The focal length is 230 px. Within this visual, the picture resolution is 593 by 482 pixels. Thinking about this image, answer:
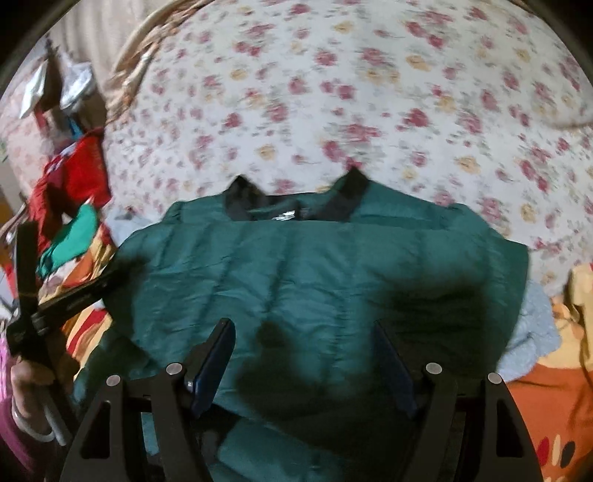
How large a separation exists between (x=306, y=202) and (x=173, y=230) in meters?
0.16

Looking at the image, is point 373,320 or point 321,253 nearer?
point 373,320

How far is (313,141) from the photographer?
0.839 ft

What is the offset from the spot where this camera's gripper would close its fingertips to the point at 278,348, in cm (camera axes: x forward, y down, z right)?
(1.0, 1.8, -1.4)

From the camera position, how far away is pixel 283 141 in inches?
10.68

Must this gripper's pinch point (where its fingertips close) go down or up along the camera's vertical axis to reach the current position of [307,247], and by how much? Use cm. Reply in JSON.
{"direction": "up", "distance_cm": 4.8}

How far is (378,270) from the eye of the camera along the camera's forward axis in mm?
150

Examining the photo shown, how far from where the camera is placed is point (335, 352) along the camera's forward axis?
13.0 cm

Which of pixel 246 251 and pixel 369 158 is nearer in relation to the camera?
pixel 246 251

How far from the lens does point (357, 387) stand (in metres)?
0.12

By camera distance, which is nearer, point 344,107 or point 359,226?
point 359,226

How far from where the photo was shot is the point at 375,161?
0.770 ft

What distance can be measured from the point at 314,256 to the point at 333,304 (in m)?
0.04

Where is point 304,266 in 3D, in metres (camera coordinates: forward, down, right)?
(0.165, 0.002, 0.004)

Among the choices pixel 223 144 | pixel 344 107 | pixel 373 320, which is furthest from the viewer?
pixel 223 144

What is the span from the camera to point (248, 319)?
155 mm

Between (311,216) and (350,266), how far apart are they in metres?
0.09

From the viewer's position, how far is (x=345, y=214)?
21.4 cm

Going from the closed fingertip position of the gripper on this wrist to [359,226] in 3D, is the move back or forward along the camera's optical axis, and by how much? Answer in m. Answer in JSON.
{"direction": "forward", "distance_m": 0.046}

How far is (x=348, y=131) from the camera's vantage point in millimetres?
235

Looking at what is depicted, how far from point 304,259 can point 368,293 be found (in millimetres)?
52

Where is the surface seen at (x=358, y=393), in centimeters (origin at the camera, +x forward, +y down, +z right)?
(11.3, 7.6, 3.4)

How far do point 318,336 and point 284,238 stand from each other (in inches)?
3.26

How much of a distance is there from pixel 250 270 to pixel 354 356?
98 mm

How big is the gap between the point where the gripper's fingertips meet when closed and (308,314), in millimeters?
18

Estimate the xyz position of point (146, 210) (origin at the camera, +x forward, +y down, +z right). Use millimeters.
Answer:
(439, -122, -356)

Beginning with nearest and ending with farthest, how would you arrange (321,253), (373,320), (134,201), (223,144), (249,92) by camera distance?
(373,320) → (321,253) → (249,92) → (223,144) → (134,201)
